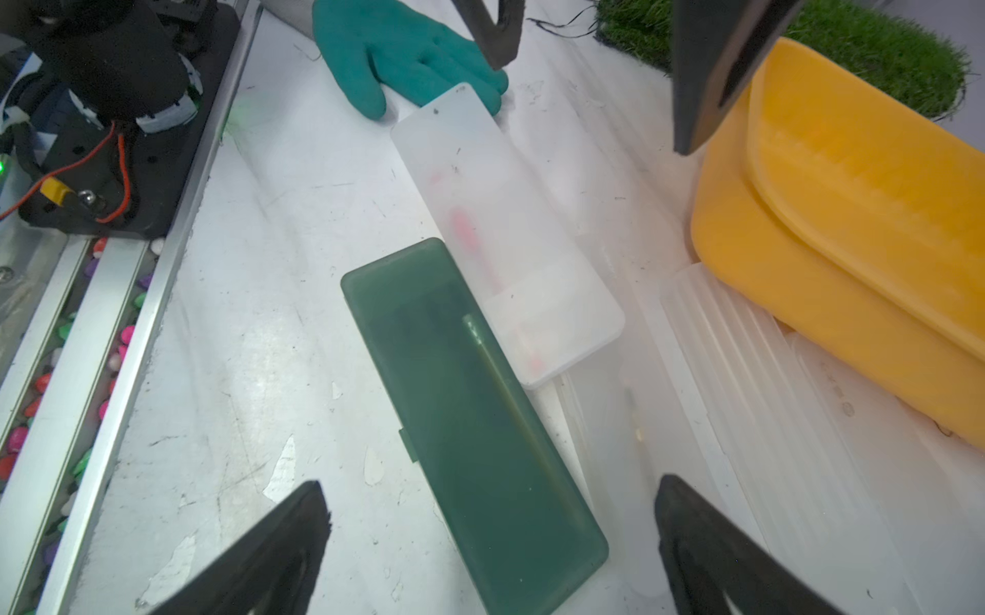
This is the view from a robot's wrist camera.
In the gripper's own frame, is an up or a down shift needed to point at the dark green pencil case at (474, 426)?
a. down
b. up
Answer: a. down
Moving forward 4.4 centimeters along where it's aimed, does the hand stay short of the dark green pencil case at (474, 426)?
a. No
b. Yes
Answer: b. Yes
